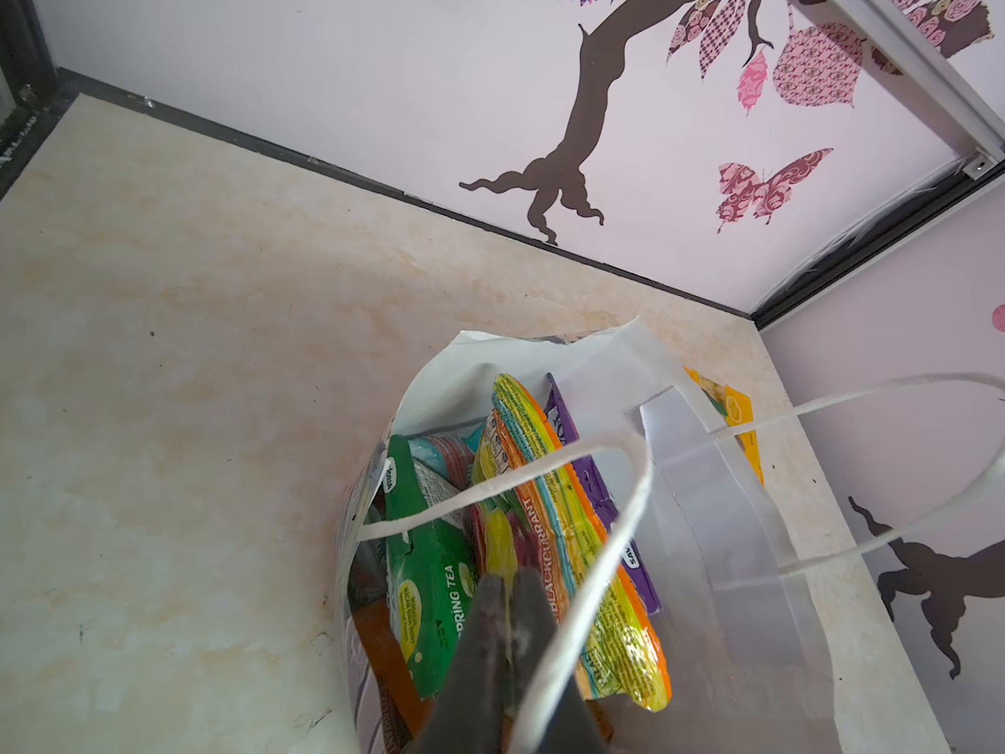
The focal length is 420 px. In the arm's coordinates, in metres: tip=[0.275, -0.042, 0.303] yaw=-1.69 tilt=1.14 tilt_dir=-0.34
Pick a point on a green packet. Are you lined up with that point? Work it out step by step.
Green packet: at (438, 573)
Spot straight below the gripper: (332, 663)
Error right in the image: about 0.021 m
Error up in the image: about 0.028 m
Image right, in the arm's axes = (cos(yaw), sin(yaw)) = (cos(-1.69), sin(-1.69)) = (-0.119, -0.993)
Image up, in the arm's axes = (-sin(yaw), cos(yaw)) = (0.993, -0.119)
Move = error right * image right + error up * image up = 0.021 * (-0.119, -0.993) + 0.028 * (0.993, -0.119) = (0.025, -0.024) m
Goal = tip + move = (0.275, -0.042) + (0.025, -0.024) = (0.300, -0.066) m
Distance to move = sqrt(0.025^2 + (-0.024)^2) = 0.035 m
Lined up (within 0.02 m)? 0.035 >= 0.02, so no
